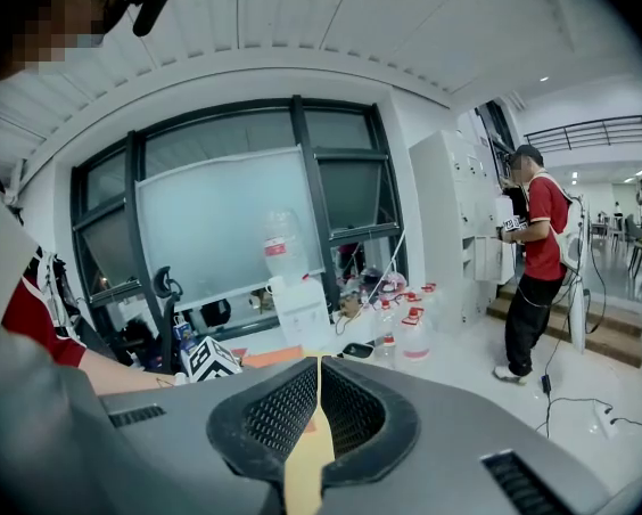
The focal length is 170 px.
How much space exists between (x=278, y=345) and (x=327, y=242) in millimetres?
980

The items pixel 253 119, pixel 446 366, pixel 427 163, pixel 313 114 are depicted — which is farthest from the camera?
pixel 313 114

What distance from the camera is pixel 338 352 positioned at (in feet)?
4.326

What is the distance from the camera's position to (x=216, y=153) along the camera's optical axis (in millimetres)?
1386

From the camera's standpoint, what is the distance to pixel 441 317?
57.09 inches

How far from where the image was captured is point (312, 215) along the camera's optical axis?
161.2 cm

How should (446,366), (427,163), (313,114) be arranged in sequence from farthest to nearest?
(313,114) > (427,163) > (446,366)

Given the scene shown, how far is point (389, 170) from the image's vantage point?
5.677ft

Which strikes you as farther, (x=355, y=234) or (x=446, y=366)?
(x=355, y=234)

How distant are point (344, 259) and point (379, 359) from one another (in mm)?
1238

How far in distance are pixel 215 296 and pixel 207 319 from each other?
369mm

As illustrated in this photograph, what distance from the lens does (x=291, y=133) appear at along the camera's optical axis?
1593 mm

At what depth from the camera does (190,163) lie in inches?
51.74

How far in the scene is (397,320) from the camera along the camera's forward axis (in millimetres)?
1148

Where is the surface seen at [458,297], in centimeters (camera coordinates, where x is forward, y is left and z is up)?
(126.2, -122.3, -34.2)

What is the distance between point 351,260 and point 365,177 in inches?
39.89

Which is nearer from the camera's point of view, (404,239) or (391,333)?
(391,333)

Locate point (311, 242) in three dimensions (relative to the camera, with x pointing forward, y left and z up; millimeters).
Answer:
(1629, 92, 146)

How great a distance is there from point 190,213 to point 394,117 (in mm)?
2195

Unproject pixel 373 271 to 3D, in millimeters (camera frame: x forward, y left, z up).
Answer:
(2014, -637, -168)

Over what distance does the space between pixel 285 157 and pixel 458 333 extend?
2333 mm

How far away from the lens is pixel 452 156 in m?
1.108
